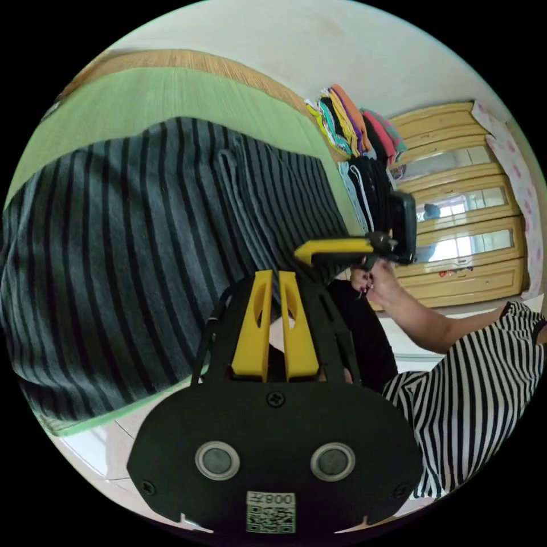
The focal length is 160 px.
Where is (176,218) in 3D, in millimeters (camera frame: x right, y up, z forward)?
(-121, 74, 163)

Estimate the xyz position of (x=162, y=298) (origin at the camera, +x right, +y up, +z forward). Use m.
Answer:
(-0.123, -0.020, 0.146)

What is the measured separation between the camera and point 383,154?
76.4 centimetres

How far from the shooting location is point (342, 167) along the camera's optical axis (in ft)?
2.048

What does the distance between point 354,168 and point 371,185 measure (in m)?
0.112

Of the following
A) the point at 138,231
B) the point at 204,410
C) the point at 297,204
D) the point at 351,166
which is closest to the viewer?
the point at 204,410

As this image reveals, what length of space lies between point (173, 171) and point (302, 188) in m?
0.242

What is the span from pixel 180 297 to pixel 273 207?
0.197 metres

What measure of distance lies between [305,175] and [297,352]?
0.364m

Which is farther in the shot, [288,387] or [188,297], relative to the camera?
[188,297]

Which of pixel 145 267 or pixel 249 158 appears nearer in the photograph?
pixel 145 267

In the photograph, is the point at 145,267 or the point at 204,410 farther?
the point at 145,267

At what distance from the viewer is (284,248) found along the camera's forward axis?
0.259 m

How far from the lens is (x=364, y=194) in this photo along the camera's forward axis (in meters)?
0.604

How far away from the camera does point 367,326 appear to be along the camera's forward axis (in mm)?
432

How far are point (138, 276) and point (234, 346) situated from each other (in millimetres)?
144

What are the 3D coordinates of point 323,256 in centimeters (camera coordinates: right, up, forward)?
(6.3, 3.2, 20.7)

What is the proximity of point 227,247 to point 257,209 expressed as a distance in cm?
7.9

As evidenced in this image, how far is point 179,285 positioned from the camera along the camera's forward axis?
161 millimetres

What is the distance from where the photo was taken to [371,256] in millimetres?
195

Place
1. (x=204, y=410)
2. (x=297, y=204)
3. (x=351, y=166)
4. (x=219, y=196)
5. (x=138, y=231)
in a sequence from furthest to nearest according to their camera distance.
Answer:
(x=351, y=166) → (x=297, y=204) → (x=219, y=196) → (x=138, y=231) → (x=204, y=410)

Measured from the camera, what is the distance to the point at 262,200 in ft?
0.789

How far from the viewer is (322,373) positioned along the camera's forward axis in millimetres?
61
